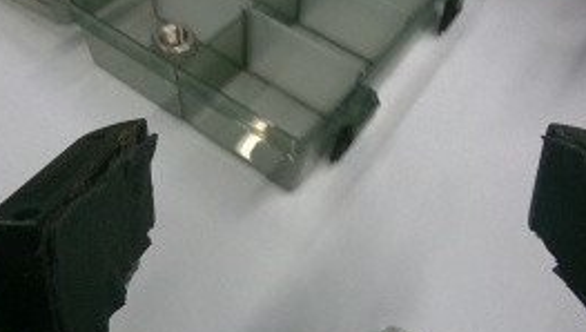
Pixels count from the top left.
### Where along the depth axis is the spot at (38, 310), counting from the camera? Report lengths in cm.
From the viewpoint of this photo, the spot at (38, 310) is 6.7 centimetres away.

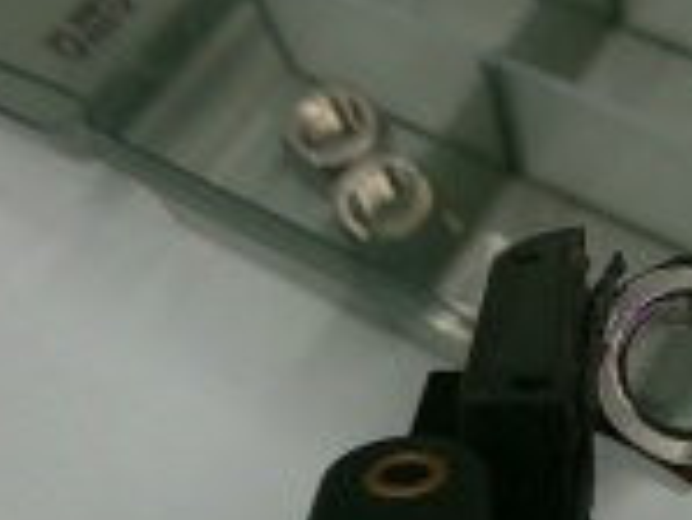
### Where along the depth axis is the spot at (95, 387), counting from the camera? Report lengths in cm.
From the viewpoint of this photo, the spot at (95, 387) is 23.1 centimetres away.

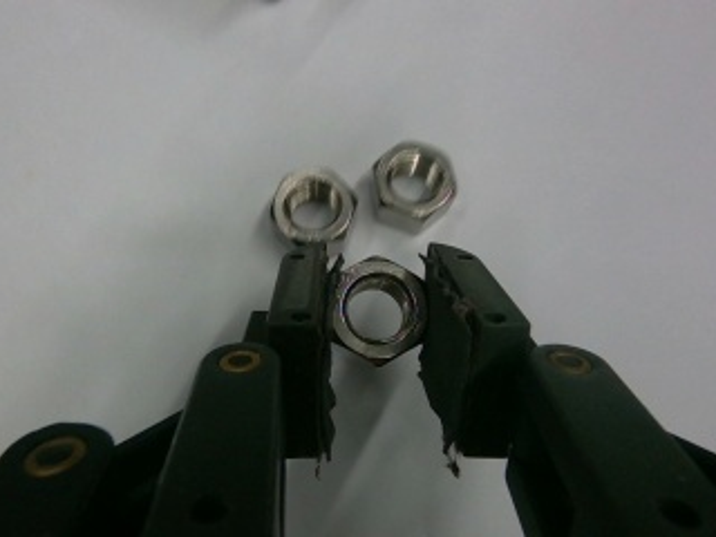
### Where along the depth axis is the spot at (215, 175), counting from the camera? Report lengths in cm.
From the viewpoint of this photo, the spot at (215, 175) is 13.9 centimetres away.

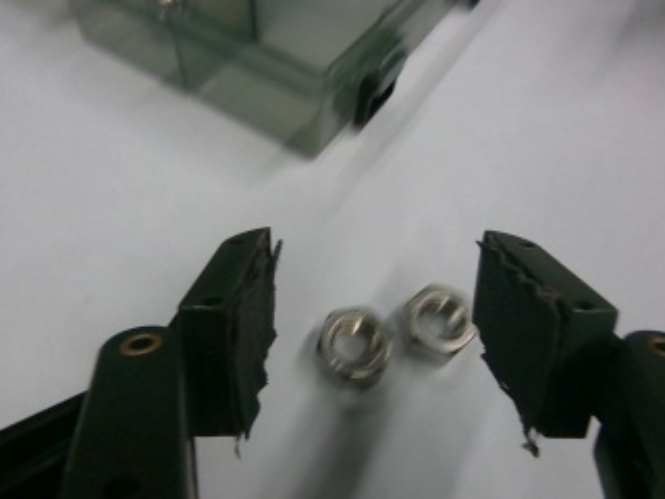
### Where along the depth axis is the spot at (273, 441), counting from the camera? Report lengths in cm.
From the viewpoint of this photo, the spot at (273, 441) is 12.5 centimetres away.

